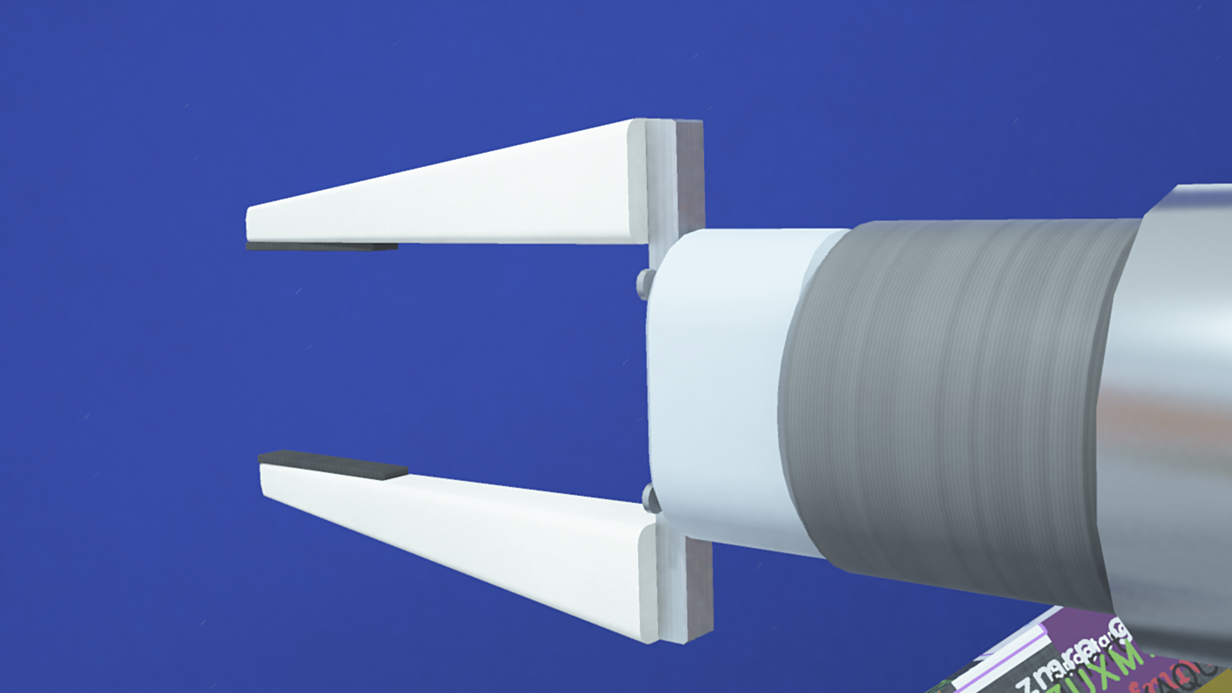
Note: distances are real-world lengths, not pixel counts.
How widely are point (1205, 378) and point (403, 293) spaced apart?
1.185m

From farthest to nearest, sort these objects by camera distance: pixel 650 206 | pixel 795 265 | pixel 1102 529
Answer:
pixel 650 206
pixel 795 265
pixel 1102 529

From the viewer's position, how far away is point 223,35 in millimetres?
1378

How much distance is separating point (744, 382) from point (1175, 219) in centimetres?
6.6

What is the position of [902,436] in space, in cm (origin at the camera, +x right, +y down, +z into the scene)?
(3.7, 1.2, 18.5)

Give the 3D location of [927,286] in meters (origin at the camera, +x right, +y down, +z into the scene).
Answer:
(0.041, -0.008, 0.189)

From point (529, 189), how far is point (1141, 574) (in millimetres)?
120

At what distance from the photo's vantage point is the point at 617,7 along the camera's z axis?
138.1 centimetres

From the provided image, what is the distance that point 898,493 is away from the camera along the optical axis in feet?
0.616

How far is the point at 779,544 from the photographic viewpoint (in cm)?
21.8

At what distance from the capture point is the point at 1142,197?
4.364 feet

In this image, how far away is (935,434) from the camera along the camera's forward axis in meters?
0.182

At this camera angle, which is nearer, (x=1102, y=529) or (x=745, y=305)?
(x=1102, y=529)

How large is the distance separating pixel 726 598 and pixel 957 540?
107.8 cm

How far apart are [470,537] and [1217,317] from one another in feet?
0.470

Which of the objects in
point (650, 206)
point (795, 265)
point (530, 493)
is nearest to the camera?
point (795, 265)

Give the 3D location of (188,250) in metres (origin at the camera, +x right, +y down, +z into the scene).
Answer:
(-0.392, -0.089, 1.327)

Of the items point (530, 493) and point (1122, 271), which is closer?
point (1122, 271)

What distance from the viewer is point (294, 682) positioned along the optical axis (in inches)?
48.49

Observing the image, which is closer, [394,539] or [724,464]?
[724,464]

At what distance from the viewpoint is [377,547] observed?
125.9 cm

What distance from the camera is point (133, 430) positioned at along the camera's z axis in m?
1.286
